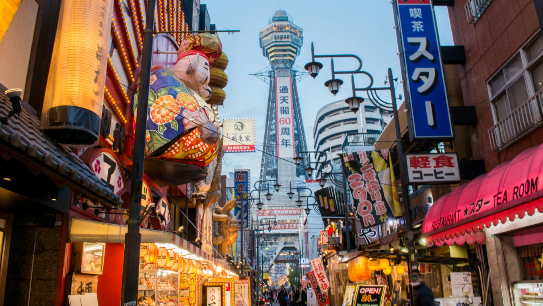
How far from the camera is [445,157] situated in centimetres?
1282

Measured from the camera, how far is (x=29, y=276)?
7.60 metres

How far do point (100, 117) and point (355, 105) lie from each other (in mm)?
9577

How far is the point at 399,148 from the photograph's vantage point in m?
13.0

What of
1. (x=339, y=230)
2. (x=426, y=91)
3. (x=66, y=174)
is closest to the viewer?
(x=66, y=174)

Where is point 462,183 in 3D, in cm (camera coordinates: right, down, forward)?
(633, 102, 1377)

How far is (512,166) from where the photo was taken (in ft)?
28.9

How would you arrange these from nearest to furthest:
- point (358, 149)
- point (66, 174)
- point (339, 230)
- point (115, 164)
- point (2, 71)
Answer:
1. point (66, 174)
2. point (2, 71)
3. point (115, 164)
4. point (339, 230)
5. point (358, 149)

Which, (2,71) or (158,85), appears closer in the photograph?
(2,71)

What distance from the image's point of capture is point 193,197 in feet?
66.7

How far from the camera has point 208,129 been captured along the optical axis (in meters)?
11.5

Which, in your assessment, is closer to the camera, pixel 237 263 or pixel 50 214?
pixel 50 214

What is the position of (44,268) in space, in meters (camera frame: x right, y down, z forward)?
(-4.21, 2.14, 7.72)

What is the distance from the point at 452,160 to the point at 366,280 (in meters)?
9.05

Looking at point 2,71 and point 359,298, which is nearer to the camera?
point 2,71

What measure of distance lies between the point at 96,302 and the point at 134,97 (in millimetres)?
6261

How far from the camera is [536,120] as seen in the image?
9.63 meters

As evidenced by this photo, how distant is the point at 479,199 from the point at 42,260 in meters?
9.35

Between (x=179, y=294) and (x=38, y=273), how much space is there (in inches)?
220

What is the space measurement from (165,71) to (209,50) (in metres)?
2.32

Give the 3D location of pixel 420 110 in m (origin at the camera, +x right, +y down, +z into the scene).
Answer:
(4.62, -1.32, 12.88)

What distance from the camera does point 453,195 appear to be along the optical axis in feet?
38.7

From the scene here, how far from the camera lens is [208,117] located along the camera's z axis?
1195 centimetres
